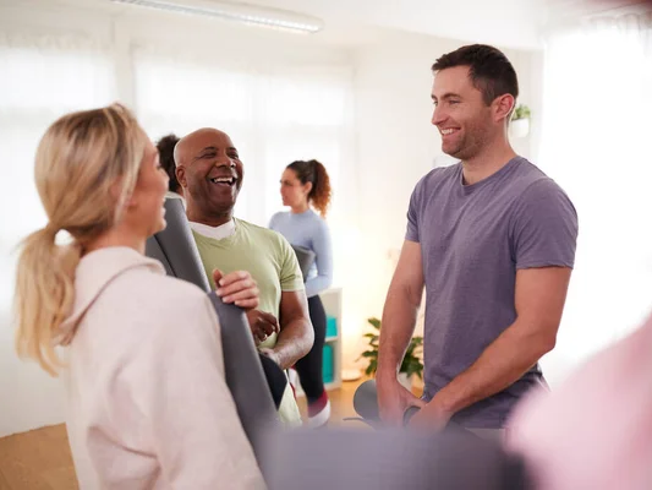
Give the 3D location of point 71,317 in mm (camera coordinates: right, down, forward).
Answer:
(-342, 98, 843)

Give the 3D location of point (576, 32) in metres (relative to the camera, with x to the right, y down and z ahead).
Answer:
(0.08, -0.07, 0.21)

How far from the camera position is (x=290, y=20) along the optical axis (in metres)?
3.49

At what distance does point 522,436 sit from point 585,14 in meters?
0.15

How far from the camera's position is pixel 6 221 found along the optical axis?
3834mm

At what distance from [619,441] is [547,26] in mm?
156

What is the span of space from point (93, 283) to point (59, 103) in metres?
3.49

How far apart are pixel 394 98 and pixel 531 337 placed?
12.6 feet

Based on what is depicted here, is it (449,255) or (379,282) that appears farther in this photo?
(379,282)

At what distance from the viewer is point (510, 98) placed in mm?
1538

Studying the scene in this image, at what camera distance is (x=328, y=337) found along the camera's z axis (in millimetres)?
4696

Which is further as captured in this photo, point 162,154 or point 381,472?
point 162,154

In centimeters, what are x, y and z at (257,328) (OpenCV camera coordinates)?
(-14, 17, 127)

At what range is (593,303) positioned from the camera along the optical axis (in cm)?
315

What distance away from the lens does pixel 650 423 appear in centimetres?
21

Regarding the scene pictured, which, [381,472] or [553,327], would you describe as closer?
[381,472]

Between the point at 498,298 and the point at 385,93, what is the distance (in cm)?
382

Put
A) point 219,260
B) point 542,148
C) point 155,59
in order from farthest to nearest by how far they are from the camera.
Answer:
point 155,59 > point 542,148 > point 219,260

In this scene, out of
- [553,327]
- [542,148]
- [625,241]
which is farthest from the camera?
[542,148]

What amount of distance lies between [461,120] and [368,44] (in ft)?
12.5

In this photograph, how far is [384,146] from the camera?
16.5 feet

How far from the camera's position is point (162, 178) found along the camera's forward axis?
3.09 ft

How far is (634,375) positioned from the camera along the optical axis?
0.22 metres
